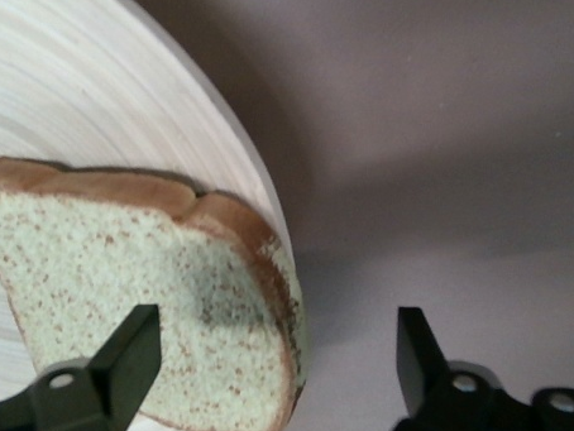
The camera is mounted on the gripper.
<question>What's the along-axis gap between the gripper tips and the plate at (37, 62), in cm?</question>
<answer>1.2</answer>
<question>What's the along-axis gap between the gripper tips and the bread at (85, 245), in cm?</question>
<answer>1.3</answer>
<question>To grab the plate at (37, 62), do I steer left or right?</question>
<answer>left</answer>
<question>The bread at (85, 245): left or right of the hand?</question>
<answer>left</answer>
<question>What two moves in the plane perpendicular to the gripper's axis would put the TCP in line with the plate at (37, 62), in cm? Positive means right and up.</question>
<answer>[-8.3, 8.7]</answer>
